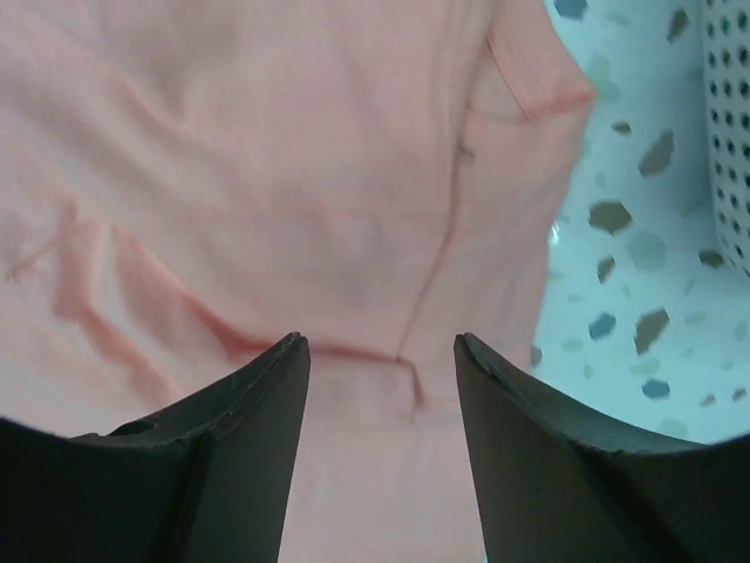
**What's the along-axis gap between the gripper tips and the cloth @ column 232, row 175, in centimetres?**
10 centimetres

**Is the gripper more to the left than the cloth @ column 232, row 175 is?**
no

